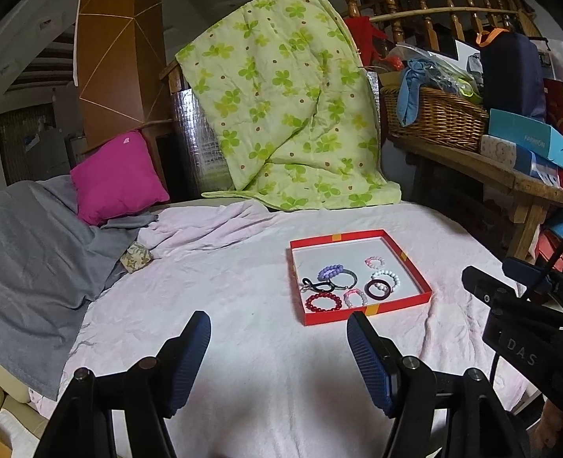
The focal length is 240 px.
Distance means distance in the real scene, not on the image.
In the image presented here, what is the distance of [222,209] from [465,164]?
0.821 meters

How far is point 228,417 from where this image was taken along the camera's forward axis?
0.264 meters

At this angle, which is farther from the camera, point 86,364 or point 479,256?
point 479,256

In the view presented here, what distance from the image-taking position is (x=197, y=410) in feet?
0.893

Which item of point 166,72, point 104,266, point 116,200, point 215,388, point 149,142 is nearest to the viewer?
point 215,388

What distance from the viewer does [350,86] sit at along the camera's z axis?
96.5 centimetres

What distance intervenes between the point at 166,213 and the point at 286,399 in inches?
30.45

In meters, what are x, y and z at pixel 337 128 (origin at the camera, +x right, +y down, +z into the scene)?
(0.267, -0.480, 1.059)

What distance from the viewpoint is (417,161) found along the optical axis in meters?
1.152

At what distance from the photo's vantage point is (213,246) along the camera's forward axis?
0.748m

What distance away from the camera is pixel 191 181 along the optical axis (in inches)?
47.29

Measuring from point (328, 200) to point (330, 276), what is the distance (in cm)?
46.1

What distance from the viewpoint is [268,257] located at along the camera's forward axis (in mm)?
631

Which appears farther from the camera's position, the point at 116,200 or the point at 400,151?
the point at 400,151

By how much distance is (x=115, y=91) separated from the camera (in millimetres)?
777

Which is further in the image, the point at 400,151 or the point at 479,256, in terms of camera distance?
the point at 400,151

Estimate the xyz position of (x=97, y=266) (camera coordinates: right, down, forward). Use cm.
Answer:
(-58.8, 10.5, 60.0)

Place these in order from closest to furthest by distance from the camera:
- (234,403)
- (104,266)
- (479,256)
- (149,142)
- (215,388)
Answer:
(234,403)
(215,388)
(479,256)
(104,266)
(149,142)

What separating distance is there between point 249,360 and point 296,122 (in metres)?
0.968

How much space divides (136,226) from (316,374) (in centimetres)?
78.2

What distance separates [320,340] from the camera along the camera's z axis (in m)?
0.378

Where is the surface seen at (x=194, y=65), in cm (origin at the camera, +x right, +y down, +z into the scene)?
(-40.7, -80.2, 91.6)

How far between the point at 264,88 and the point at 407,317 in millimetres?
1024
